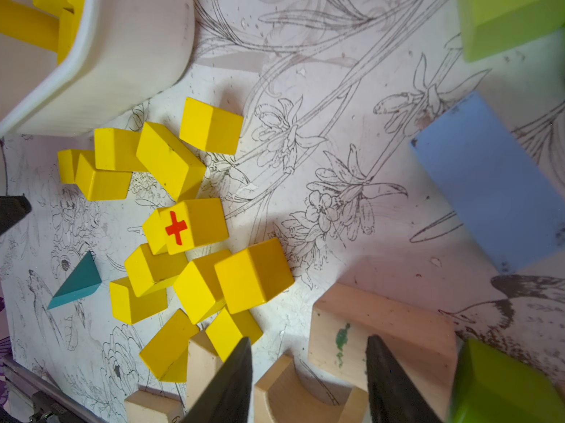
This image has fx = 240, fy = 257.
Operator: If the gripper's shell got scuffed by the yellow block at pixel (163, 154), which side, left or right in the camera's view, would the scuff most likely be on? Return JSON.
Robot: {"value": "left"}
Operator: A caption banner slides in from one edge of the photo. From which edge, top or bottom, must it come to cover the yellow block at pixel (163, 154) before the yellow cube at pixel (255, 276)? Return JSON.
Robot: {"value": "top"}
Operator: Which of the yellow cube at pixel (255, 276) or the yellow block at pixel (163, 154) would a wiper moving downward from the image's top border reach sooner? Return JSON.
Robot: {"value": "the yellow block"}
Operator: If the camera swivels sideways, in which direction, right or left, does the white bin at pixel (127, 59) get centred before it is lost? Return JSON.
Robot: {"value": "left"}
